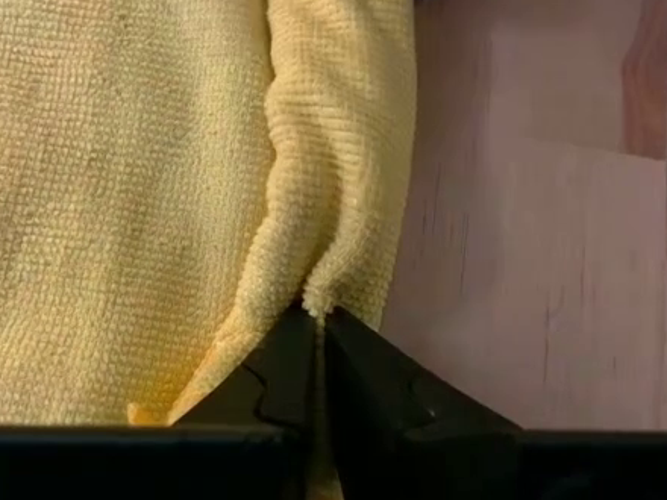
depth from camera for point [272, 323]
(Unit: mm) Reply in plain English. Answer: The camera is separated from point [272, 323] by 94 millimeters.
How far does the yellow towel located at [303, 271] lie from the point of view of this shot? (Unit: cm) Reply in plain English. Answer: From the viewpoint of this photo, the yellow towel located at [303, 271] is 9.7 centimeters away.
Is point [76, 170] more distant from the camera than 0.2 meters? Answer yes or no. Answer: No
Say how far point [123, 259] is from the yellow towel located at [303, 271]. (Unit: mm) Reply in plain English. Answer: Taking depth into account, point [123, 259] and the yellow towel located at [303, 271] are 37 millimeters apart.
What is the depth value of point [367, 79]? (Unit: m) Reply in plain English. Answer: Point [367, 79] is at a depth of 0.103 meters.
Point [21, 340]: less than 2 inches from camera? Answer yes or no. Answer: No
